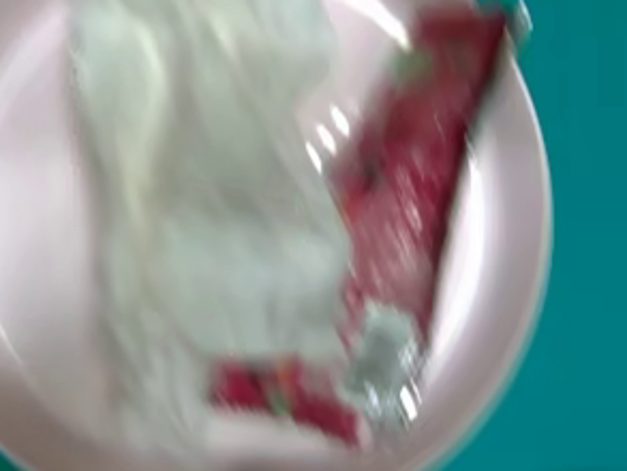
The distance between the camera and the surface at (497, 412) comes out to 23.2 centimetres.
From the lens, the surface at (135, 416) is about 20.0 centimetres away.
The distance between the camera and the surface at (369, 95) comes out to 21.9 centimetres.
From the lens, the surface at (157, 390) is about 19.5 centimetres away.
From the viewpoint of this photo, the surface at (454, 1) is 21.0 centimetres away.
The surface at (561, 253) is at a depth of 23.8 centimetres.
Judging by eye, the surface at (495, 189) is 21.9 centimetres from the camera.
